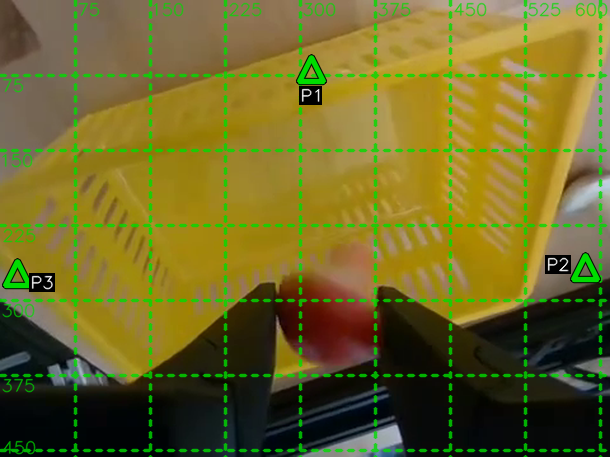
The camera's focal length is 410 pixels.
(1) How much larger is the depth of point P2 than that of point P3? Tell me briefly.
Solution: Approximately 16 centimeters.
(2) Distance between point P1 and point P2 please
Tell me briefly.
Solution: Looks like 24 centimeters.
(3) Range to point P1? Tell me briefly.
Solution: 11 centimeters from the camera.
